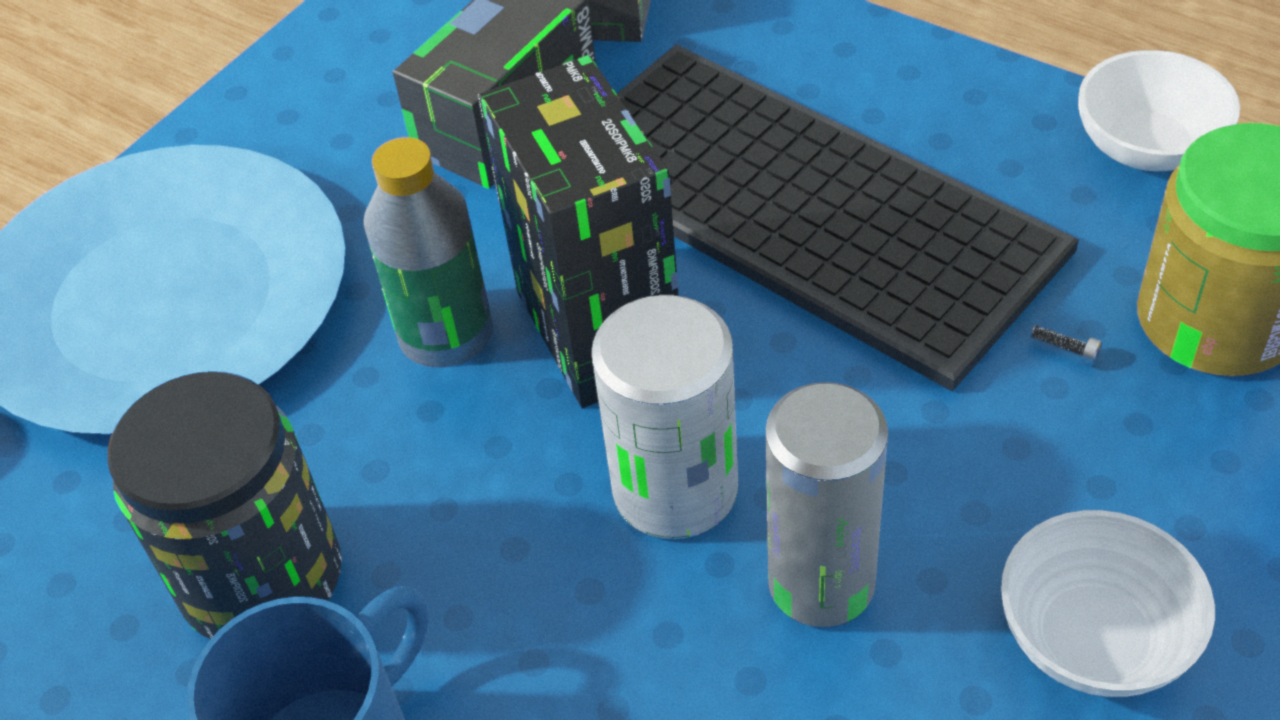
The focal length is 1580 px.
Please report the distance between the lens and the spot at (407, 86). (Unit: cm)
96.1
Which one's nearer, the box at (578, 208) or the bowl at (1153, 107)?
box
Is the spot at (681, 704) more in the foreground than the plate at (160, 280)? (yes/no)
Yes
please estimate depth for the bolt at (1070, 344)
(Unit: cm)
86.4
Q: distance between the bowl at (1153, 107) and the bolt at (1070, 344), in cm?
20.9
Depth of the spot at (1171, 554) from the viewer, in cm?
75.3
